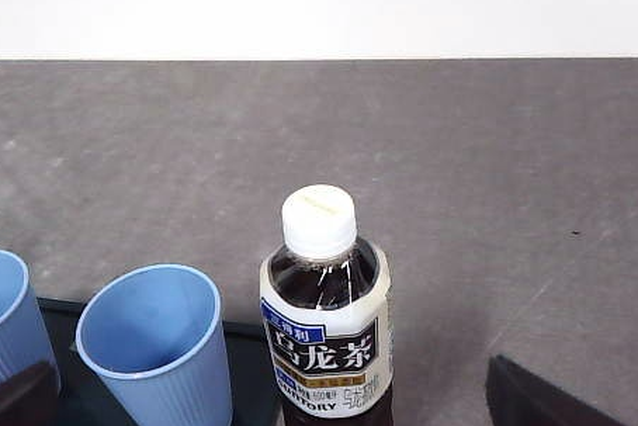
From the image, the width of the blue cup at (149, 333) is estimated at eight centimetres.
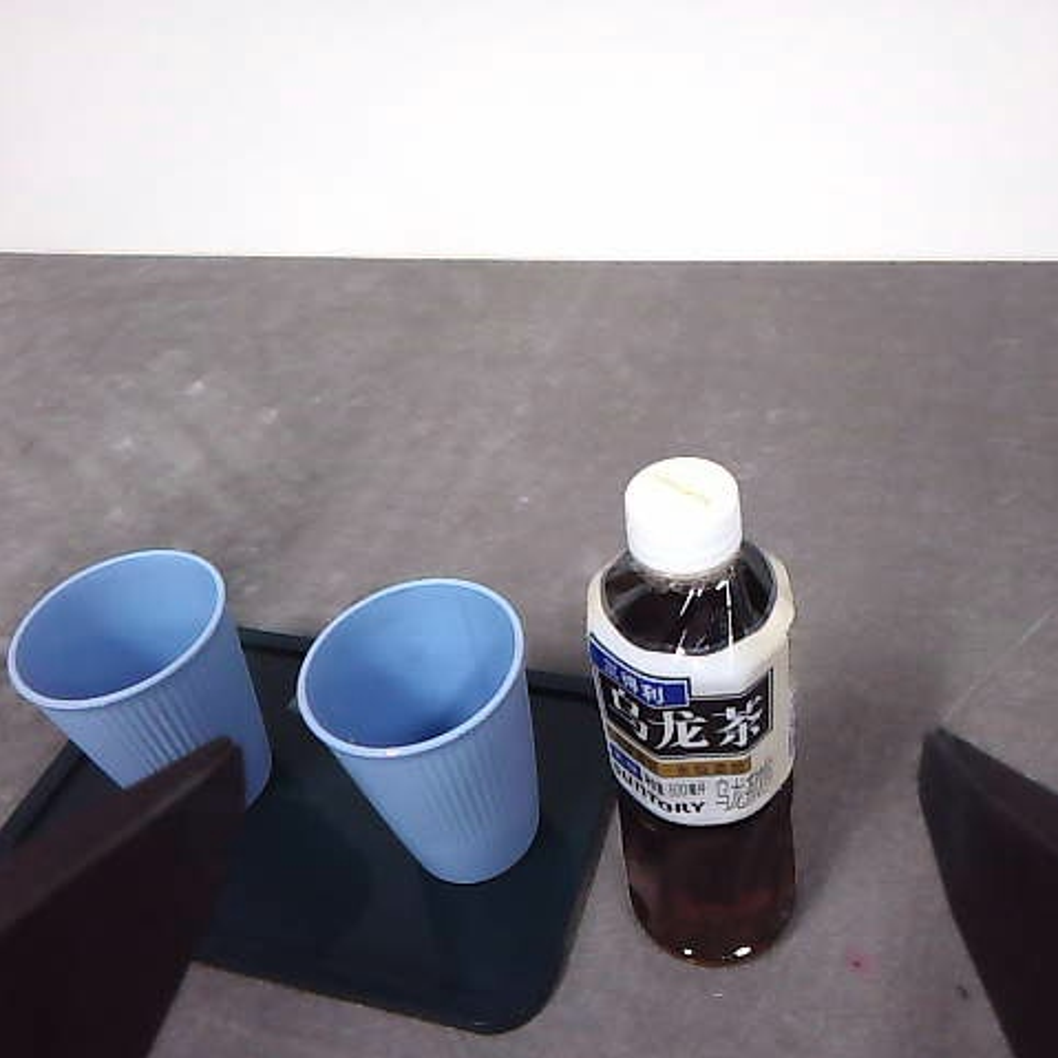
From the image, the width of the bottle is estimated at six centimetres.
